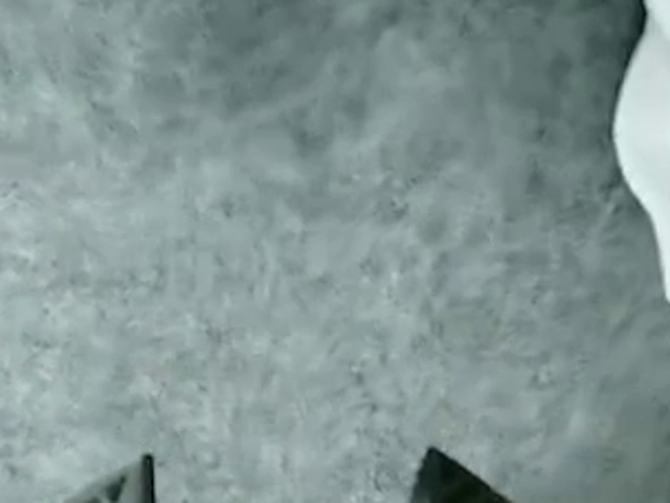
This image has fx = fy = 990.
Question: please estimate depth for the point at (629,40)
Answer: 6.8 inches.

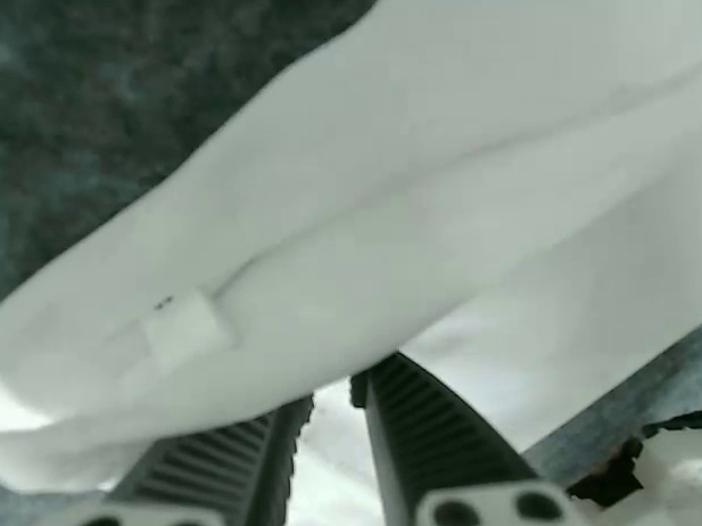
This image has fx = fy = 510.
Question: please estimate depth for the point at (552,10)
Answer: 3.6 inches.

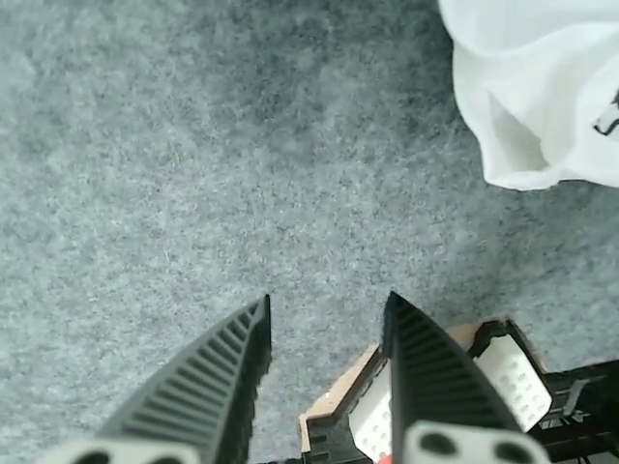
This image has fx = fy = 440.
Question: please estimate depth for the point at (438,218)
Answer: 7.1 inches.

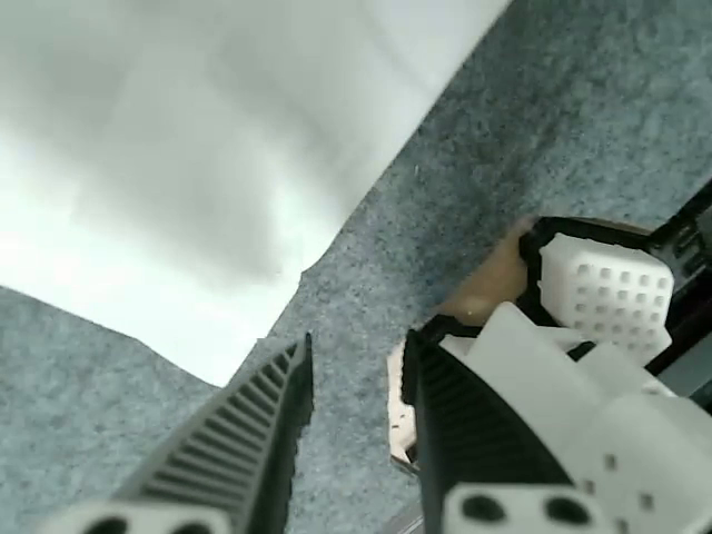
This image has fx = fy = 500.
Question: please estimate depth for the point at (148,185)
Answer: 5.0 inches.

